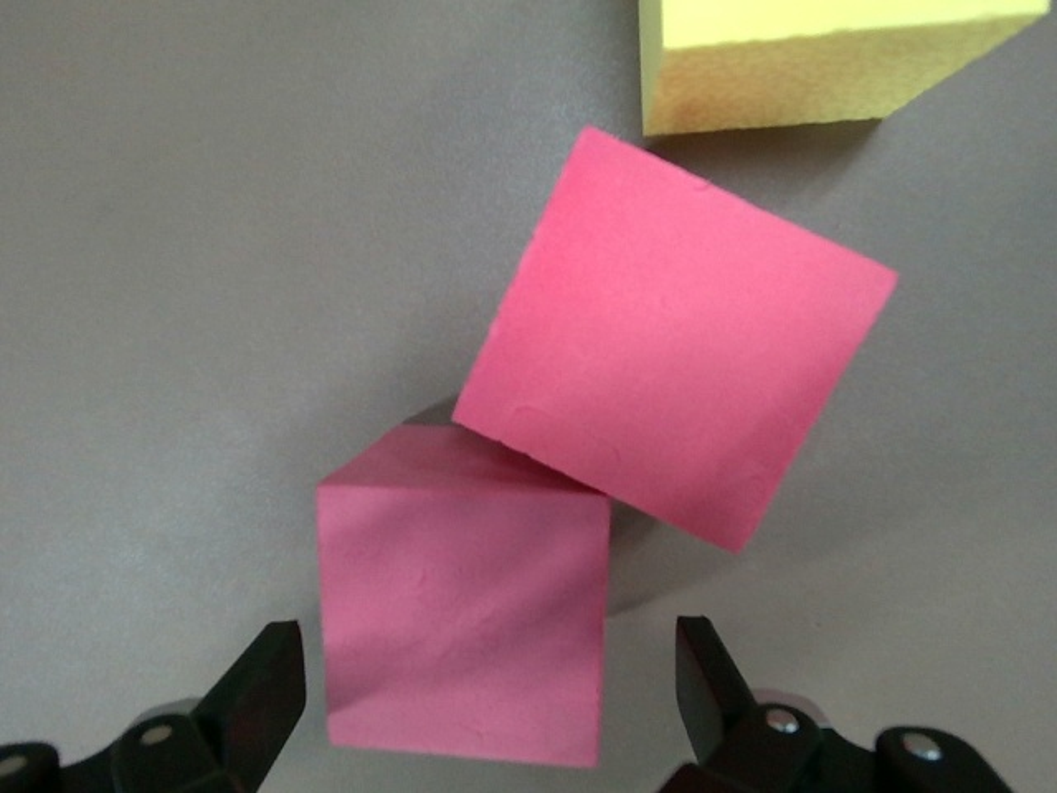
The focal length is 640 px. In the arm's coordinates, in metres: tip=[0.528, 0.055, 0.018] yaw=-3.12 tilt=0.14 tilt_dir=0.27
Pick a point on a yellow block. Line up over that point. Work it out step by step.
Yellow block: pixel (729, 65)
Where the gripper would land: (490, 631)
Gap right in the image ≈ 0.052 m
Gap up in the image ≈ 0.127 m
Image right, in the arm's axes = (cos(yaw), sin(yaw)) = (cos(-3.12), sin(-3.12)) = (-1.000, -0.022)
Image up, in the arm's axes = (-sin(yaw), cos(yaw)) = (0.022, -1.000)
Move = gap right × image right + gap up × image up = 0.052 × (-1.000, -0.022) + 0.127 × (0.022, -1.000) = (-0.049, -0.128) m
New position = tip + move = (0.528, 0.055) + (-0.049, -0.128) = (0.479, -0.073) m
Distance to move = √((-0.049)² + (-0.128)²) = 0.137 m
Already lined up (within 0.02 m)? 0.137 ≥ 0.02, so no
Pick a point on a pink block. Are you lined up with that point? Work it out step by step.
Pink block: pixel (677, 331)
Where the gripper would land: (490, 631)
Gap right in the image ≈ 0.042 m
Gap up in the image ≈ 0.078 m
Image right, in the arm's axes = (cos(yaw), sin(yaw)) = (cos(-3.12), sin(-3.12)) = (-1.000, -0.022)
Image up, in the arm's axes = (-sin(yaw), cos(yaw)) = (0.022, -1.000)
Move = gap right × image right + gap up × image up = 0.042 × (-1.000, -0.022) + 0.078 × (0.022, -1.000) = (-0.040, -0.079) m
New position = tip + move = (0.528, 0.055) + (-0.040, -0.079) = (0.488, -0.024) m
Distance to move = √((-0.040)² + (-0.079)²) = 0.089 m
Lined up (within 0.02 m)? 0.089 ≥ 0.02, so no
